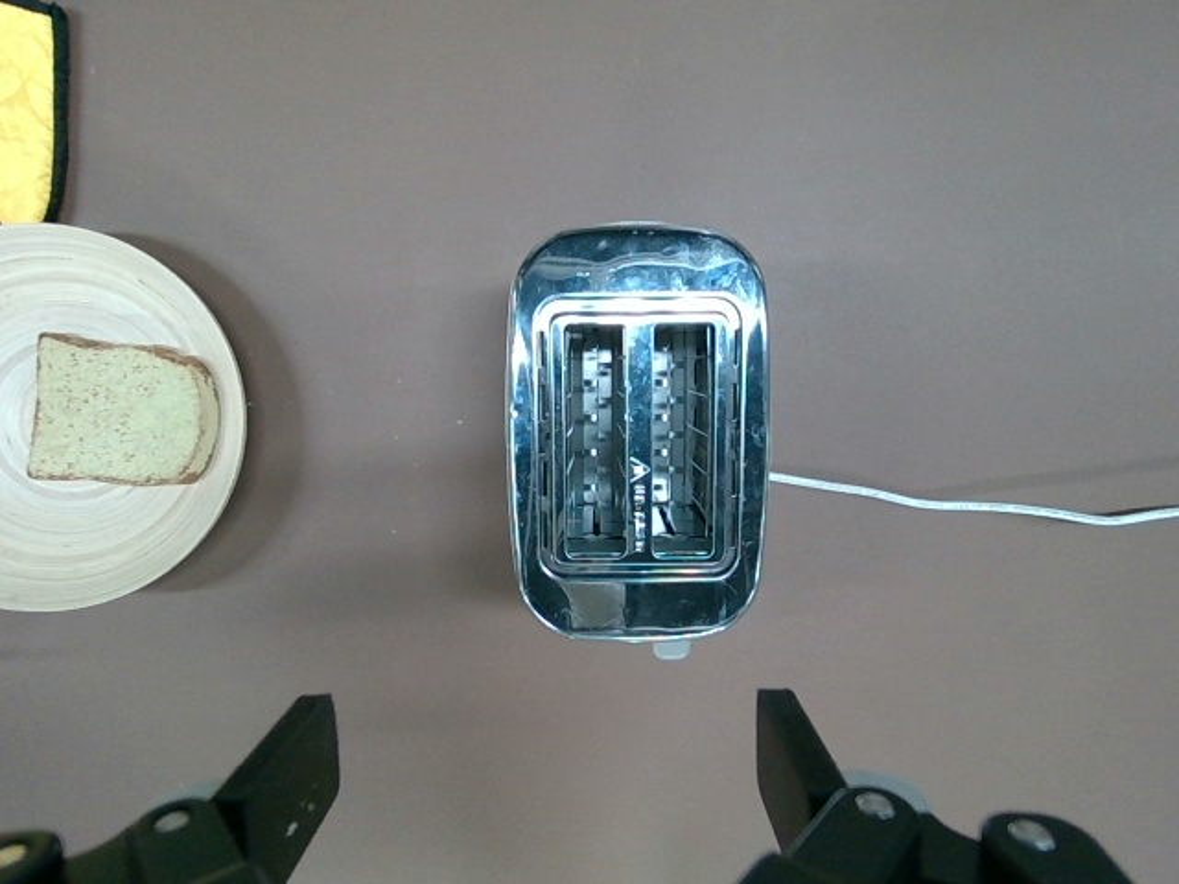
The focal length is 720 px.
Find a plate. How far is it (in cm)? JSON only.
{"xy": [83, 544], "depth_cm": 58.5}
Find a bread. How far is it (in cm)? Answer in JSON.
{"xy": [129, 415], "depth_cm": 57.1}
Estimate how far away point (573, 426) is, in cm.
43.3
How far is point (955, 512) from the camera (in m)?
0.606
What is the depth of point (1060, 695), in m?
0.625
